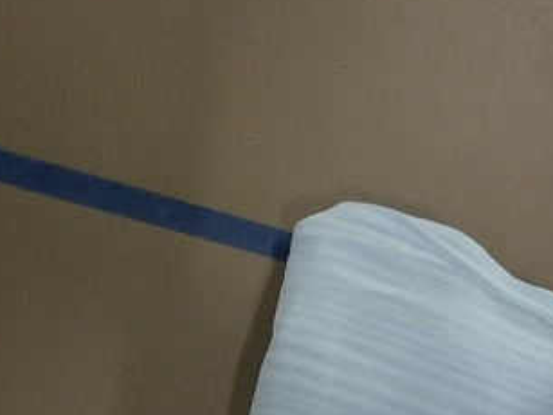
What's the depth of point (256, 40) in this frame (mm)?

285 mm

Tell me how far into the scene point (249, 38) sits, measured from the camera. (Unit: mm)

285 mm

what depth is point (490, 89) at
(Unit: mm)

296 mm

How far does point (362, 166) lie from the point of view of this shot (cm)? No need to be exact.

28 cm

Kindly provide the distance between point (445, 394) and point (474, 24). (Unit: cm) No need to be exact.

13 cm

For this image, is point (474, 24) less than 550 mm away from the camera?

yes

